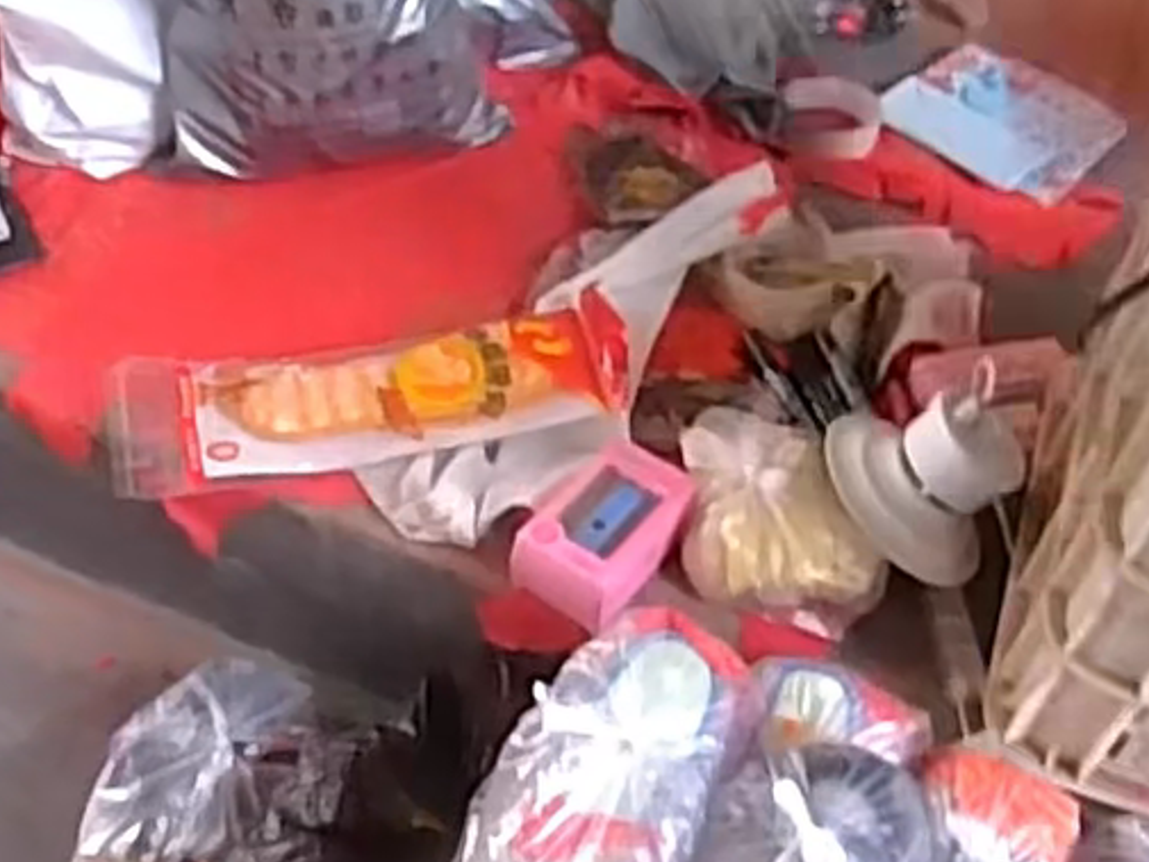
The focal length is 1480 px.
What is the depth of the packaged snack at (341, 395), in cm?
96.7
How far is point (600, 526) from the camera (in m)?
0.88
